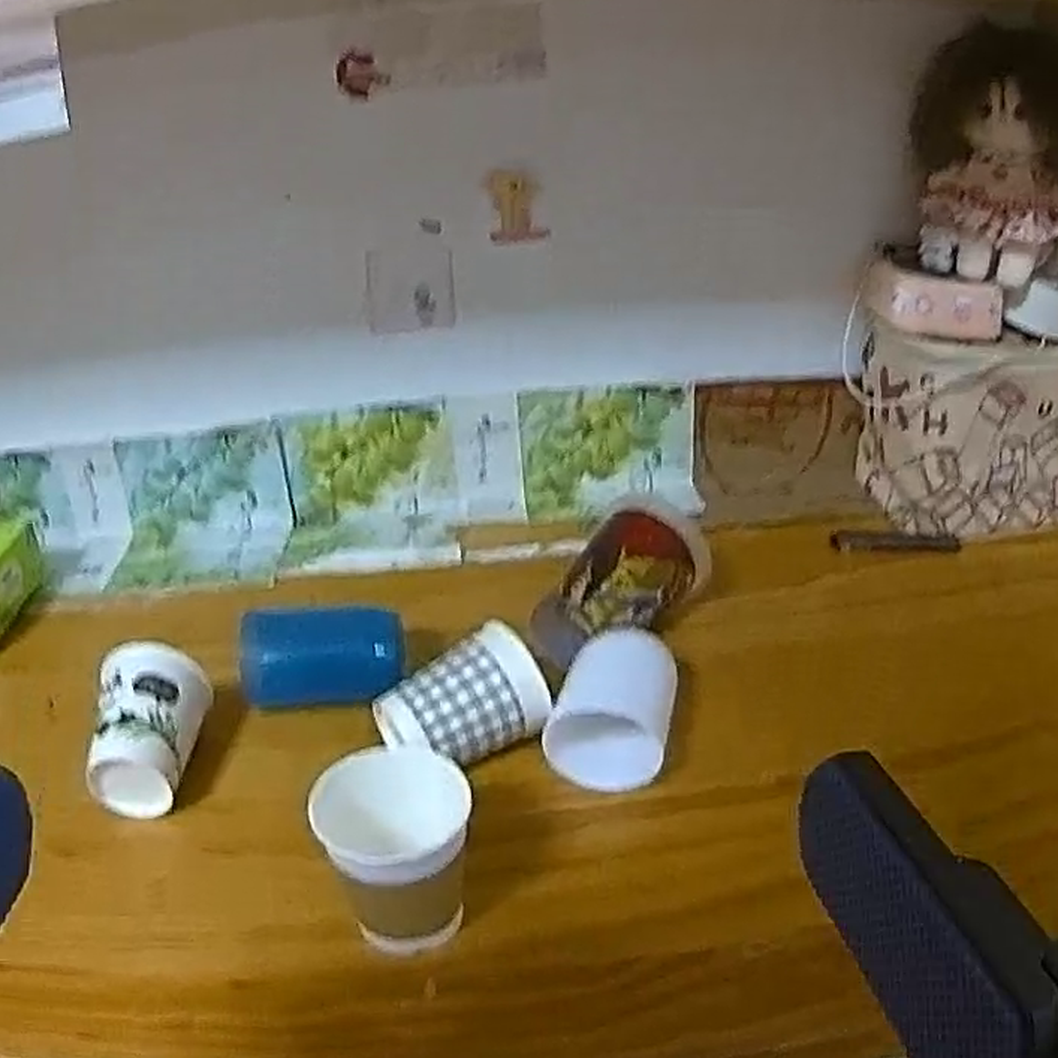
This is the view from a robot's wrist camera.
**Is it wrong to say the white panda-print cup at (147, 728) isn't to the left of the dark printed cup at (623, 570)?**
Yes

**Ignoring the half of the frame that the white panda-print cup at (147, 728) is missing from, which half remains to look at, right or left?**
Left

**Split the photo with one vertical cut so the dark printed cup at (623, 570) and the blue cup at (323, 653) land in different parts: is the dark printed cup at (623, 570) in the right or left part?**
Right

